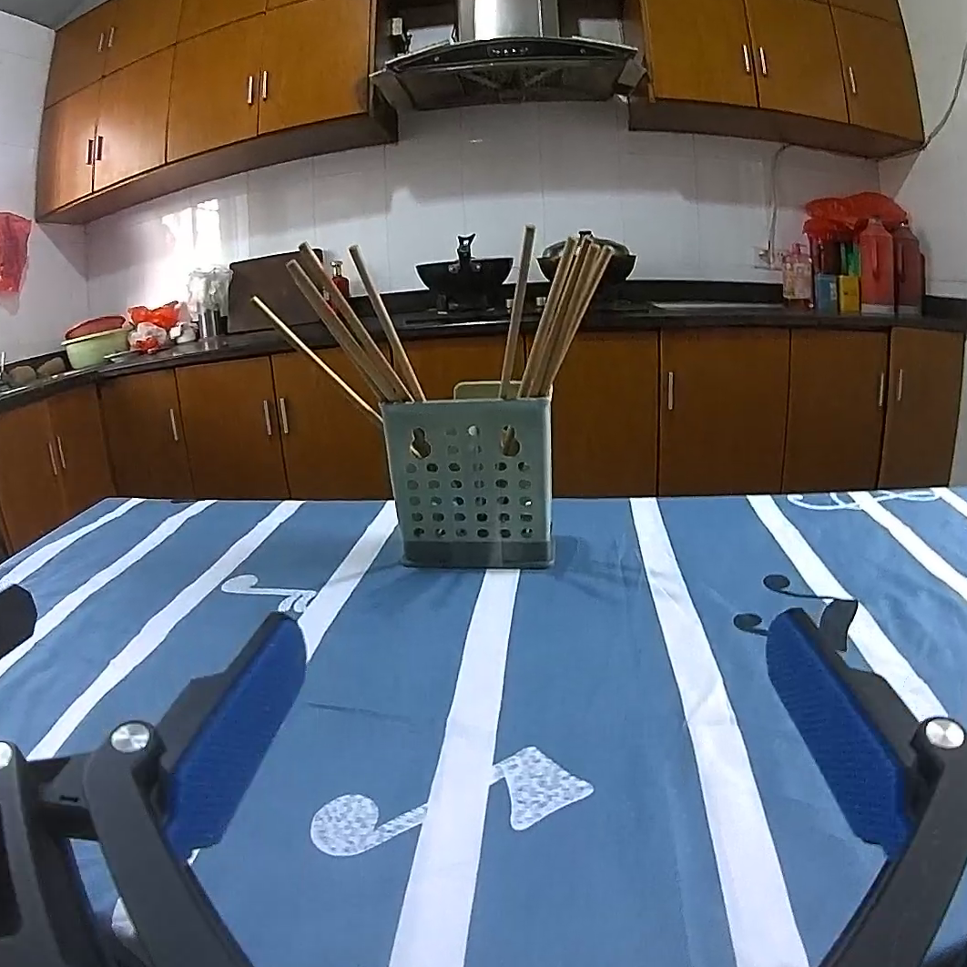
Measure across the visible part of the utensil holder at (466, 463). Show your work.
Real size: about 12.6 cm
Edge pixels: (391, 478), (551, 475)
Size in pixels = sqrt((551 - 391)^2 + (478 - 475)^2) = 160 px
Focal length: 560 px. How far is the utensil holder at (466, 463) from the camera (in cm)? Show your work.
Depth = focal length * real size / size in pixels = 560 * 12.6 / 160 = 44.1 cm
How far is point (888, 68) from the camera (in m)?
1.380
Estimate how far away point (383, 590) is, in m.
0.420
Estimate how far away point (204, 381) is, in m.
1.499
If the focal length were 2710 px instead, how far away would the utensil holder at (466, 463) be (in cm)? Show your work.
Depth = focal length * real size / size in pixels = 2710 * 12.6 / 160 = 213.4 cm
